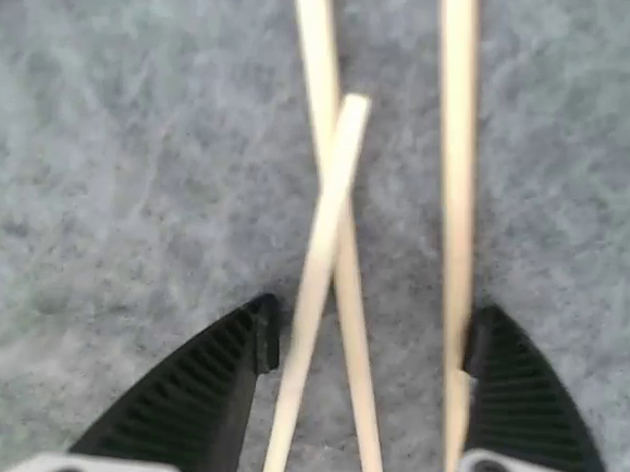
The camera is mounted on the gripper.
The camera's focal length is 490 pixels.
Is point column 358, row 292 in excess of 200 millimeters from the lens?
No

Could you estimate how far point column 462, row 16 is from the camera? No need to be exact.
Approx. 9 centimeters

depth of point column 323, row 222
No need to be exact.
Approx. 10 centimeters

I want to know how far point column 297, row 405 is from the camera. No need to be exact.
Approx. 13 centimeters

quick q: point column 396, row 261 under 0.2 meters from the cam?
Yes

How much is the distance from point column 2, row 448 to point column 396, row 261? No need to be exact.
Approx. 12 centimeters

